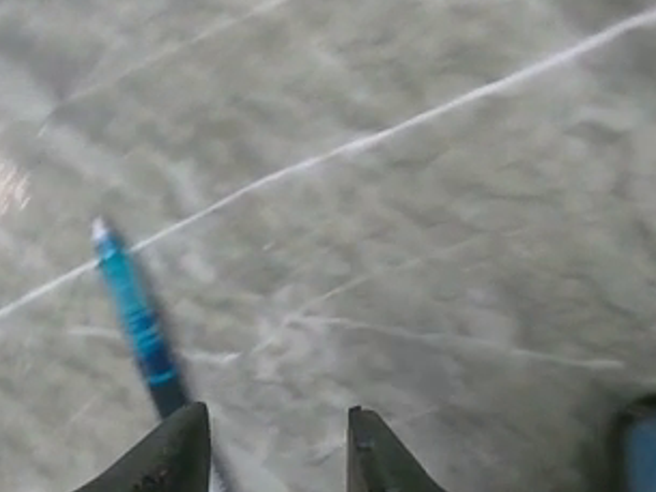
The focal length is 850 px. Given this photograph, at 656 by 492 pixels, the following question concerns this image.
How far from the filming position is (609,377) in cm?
23.4

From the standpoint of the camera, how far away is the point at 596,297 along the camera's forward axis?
0.23 metres

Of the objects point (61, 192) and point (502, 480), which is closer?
point (61, 192)

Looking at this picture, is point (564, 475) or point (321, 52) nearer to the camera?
point (321, 52)

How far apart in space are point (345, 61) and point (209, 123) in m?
0.04

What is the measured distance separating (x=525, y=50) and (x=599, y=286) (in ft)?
0.21

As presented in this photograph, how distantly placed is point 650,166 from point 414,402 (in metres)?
0.09

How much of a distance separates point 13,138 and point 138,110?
3.3 centimetres

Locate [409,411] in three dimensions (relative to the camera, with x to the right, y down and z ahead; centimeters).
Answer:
(2.3, 4.6, 23.3)

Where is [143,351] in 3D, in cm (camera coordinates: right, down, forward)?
(-5.0, 2.8, 22.4)

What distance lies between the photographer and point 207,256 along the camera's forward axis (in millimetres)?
222

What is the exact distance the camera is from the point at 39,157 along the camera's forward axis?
0.708ft

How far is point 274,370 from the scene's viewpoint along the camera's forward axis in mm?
229

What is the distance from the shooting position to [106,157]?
0.711 feet

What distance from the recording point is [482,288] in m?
0.23

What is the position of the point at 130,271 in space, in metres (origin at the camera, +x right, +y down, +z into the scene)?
(-0.052, 0.007, 0.221)

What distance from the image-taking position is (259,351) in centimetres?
22.7

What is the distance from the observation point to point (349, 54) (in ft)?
0.71

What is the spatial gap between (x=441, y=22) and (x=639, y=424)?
0.11 metres

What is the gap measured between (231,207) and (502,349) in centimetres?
8.3

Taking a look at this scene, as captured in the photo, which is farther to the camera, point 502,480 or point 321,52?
point 502,480
